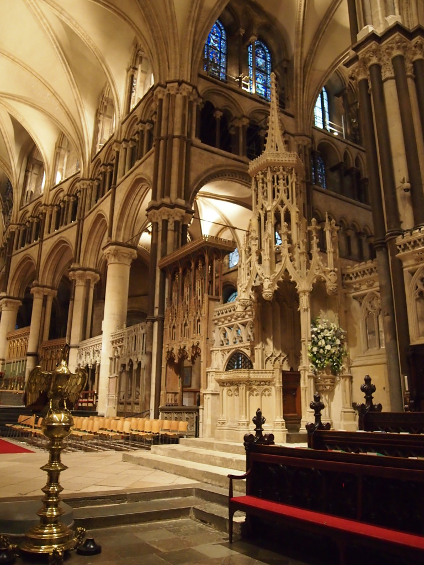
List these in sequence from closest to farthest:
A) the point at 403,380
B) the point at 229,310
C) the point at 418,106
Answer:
the point at 403,380 < the point at 418,106 < the point at 229,310

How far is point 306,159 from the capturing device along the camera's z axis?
60.2 feet

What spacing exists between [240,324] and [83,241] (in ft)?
43.3

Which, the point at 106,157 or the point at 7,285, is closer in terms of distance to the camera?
the point at 106,157

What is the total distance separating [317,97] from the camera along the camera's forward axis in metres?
20.2

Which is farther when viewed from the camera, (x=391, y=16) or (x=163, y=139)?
(x=163, y=139)

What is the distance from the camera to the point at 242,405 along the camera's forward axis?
7.56 metres

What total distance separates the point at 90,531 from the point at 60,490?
84cm

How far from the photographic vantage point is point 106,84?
22.1 m

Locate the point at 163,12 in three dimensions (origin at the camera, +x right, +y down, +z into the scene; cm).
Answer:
(-173, -958, 1653)

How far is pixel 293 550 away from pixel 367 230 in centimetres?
1785

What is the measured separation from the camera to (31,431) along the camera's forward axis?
11.4 metres

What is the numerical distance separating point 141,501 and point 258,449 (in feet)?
5.47

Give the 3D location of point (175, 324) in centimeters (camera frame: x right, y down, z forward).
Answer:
(-104, 121, 1339)

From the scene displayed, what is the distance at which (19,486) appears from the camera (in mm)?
5098

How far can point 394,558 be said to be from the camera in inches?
110

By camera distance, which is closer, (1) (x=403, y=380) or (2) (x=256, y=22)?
(1) (x=403, y=380)

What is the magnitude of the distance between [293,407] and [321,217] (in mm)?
10996

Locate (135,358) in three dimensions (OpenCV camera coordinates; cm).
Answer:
(-242, 240, 1477)

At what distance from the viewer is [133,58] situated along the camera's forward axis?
1978 cm

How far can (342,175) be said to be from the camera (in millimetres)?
20219

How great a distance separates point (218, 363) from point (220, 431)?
9.26ft

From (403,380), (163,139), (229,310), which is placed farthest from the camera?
(163,139)
